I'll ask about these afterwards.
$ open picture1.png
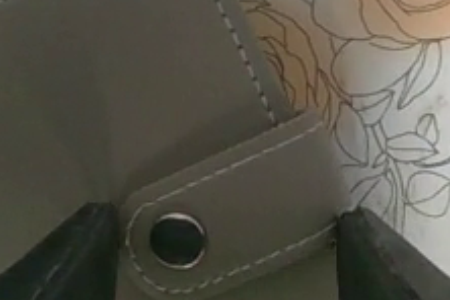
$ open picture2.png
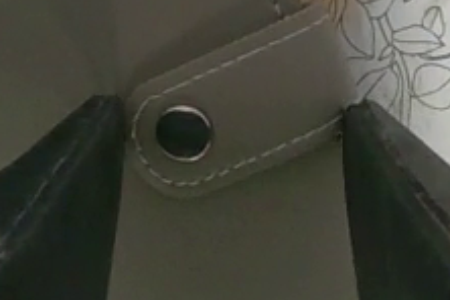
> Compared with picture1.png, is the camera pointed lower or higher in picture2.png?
lower
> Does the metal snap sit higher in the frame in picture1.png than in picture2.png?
no
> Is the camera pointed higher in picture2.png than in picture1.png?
no
